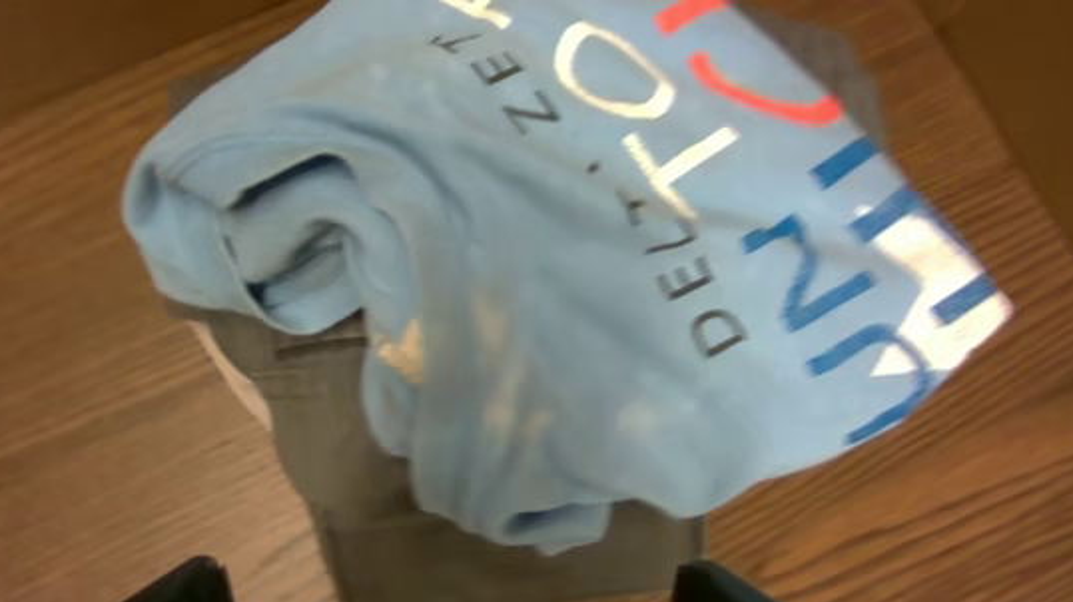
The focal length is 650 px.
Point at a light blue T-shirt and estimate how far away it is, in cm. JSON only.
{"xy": [675, 296], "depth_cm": 18.8}
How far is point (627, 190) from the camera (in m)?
0.188
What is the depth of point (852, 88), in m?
0.244
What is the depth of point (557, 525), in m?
0.218
